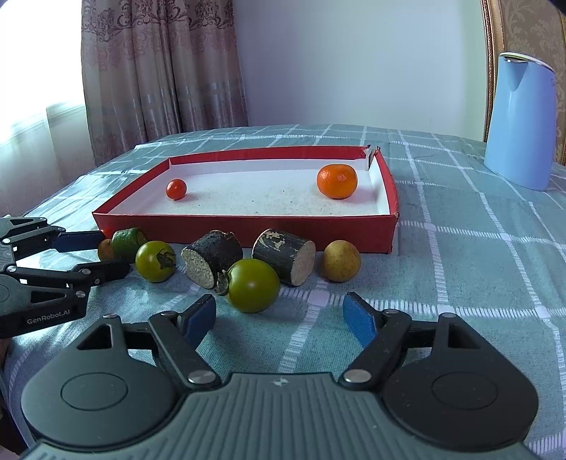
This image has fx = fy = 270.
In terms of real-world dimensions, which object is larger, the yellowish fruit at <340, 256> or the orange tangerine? the orange tangerine
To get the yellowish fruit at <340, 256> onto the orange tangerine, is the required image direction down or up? up
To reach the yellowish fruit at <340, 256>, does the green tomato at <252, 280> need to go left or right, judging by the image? right
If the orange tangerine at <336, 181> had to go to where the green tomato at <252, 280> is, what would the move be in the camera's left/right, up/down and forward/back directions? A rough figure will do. left: 8 centimeters, down: 8 centimeters, back: 12 centimeters
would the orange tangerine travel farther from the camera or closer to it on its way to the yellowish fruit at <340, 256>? closer
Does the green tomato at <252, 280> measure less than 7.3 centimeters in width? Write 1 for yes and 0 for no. 1
